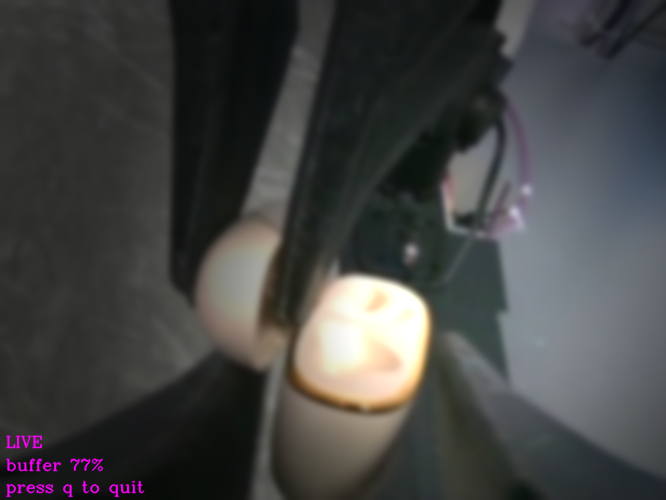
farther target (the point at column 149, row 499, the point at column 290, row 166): the point at column 290, row 166
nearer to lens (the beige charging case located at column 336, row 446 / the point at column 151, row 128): the beige charging case located at column 336, row 446
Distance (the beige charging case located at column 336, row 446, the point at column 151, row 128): 447 mm
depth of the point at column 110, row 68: 543 mm
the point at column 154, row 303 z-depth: 432 mm
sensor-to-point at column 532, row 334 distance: 486 mm
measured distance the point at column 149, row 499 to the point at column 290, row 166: 462 mm
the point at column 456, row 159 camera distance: 577 mm
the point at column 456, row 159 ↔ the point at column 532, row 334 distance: 168 mm
